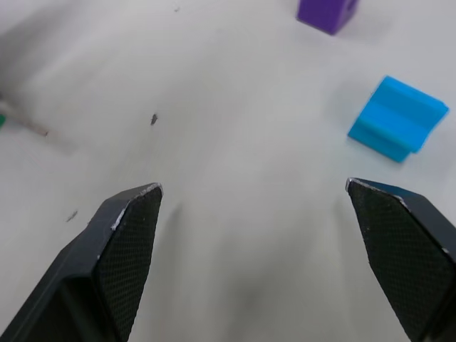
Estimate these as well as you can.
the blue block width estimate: 2.9 centimeters.
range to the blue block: 12.4 centimeters.
